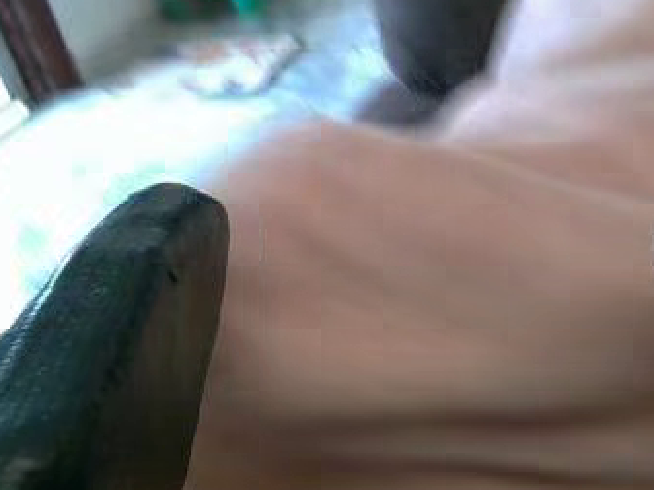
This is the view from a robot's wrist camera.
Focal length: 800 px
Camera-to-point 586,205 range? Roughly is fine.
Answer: 12 centimeters
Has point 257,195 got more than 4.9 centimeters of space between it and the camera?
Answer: yep
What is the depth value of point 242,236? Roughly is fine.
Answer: 11 centimeters
